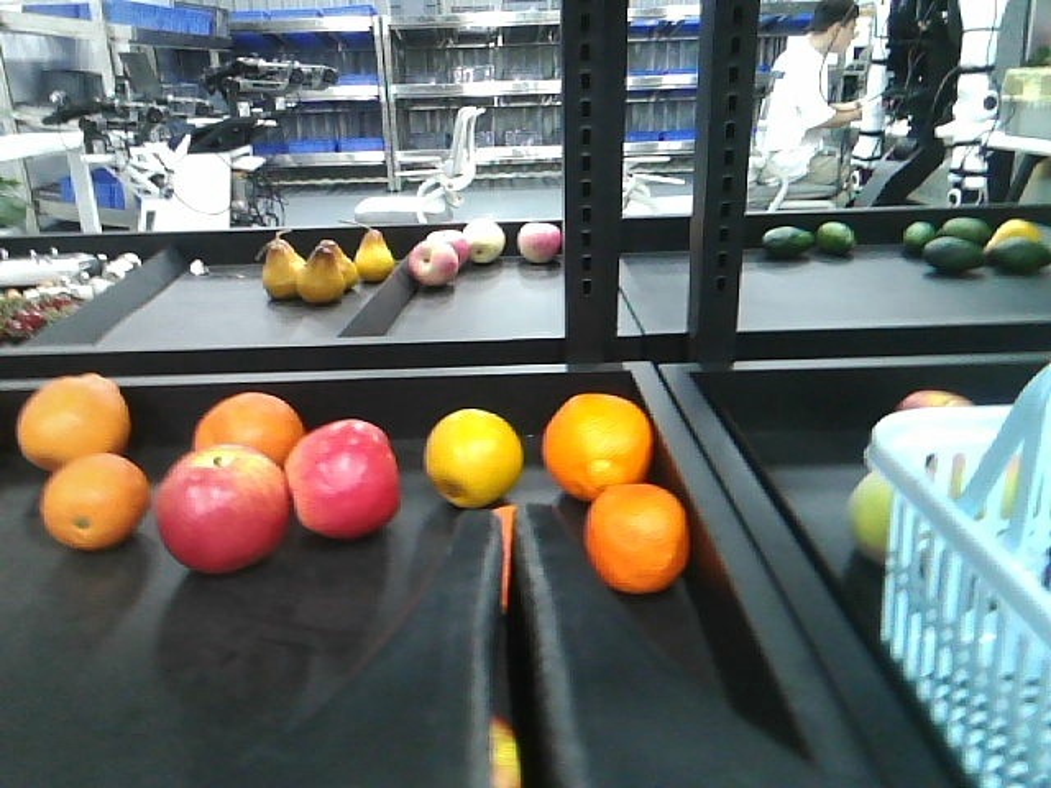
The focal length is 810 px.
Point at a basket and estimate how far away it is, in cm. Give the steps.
Pixel: (964, 627)
Endpoints: (958, 407), (958, 755)
Size in pixels = 755 - 407 = 348 px
Real size ≈ 19.4 cm
Distance = focal length * real size / size in pixels = 810 * 19.4 / 348 = 45.2 cm
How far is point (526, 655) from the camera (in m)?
0.086
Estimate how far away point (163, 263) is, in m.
1.526
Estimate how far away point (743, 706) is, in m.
0.461
